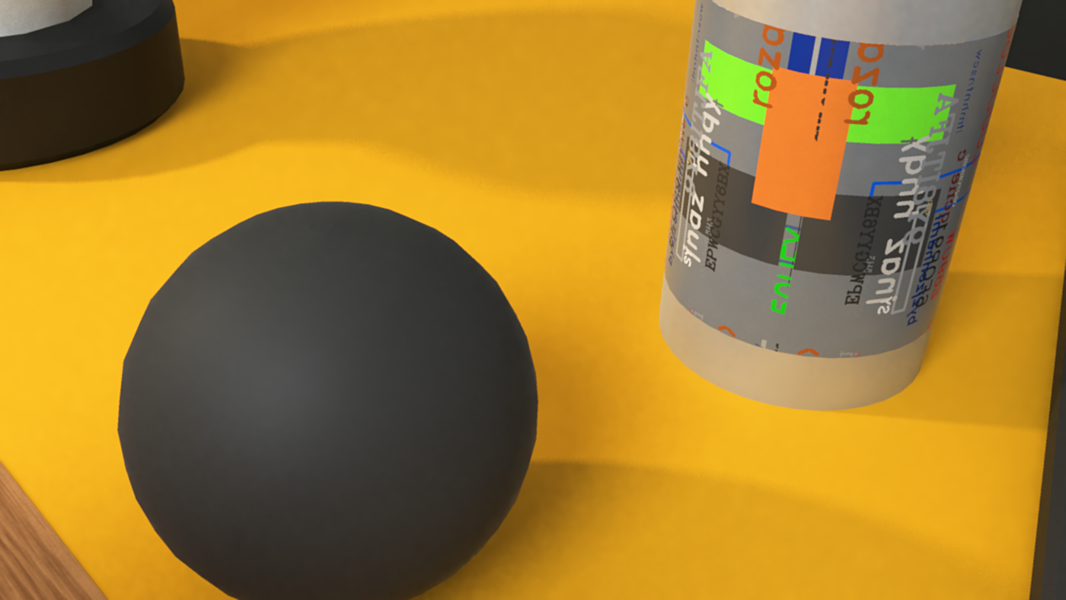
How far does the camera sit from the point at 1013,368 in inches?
10.76

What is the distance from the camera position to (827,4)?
0.683ft

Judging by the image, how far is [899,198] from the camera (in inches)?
8.96

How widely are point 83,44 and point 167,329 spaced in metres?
0.212

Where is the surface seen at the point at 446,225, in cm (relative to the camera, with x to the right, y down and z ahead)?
(-2.6, -2.2, 32.5)

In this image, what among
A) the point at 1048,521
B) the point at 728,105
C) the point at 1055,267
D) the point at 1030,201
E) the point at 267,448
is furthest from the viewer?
the point at 1030,201

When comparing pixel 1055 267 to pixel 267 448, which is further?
pixel 1055 267

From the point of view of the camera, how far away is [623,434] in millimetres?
246

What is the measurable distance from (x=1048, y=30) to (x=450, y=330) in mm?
1494

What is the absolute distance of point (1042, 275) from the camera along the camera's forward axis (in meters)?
0.313

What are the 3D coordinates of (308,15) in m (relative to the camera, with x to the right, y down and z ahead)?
(-0.099, -0.125, 0.484)

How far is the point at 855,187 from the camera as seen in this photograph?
0.739 ft

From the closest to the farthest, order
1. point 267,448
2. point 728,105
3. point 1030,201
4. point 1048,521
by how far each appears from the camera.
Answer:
point 267,448
point 1048,521
point 728,105
point 1030,201

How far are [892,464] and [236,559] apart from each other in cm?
14.4

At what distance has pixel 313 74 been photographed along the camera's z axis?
16.73 inches

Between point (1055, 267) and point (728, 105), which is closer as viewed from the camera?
point (728, 105)

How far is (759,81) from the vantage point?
8.76 inches

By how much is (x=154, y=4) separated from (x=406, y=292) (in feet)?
0.853

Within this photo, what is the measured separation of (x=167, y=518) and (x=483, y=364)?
0.177ft

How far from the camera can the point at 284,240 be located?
0.562 feet

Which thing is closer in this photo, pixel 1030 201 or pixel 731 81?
pixel 731 81

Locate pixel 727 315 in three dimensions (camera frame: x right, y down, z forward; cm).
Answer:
(4.5, 0.4, 25.2)

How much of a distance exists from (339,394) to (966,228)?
0.793 feet
